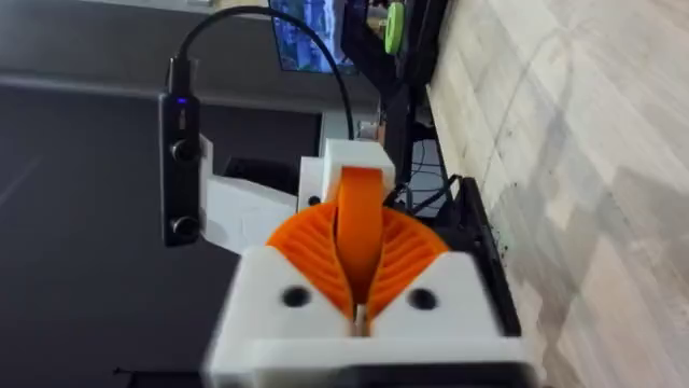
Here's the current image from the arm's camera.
> Distance of the point at (571, 135) relative to the point at (101, 205)?
A: 19.2 ft B: 40.5 ft C: 9.1 ft
C
> Distance of the point at (113, 24) relative to the point at (249, 97)?
A: 5.6 ft B: 3.5 ft C: 2.2 ft
B
> Distance of the point at (74, 231) relative to the point at (282, 102)?
A: 12.7 ft B: 5.9 ft C: 27.5 ft D: 59.4 ft
B
> Depth to the point at (74, 231), please.
A: 7.7 ft B: 3.9 ft C: 2.0 ft D: 15.2 ft
A
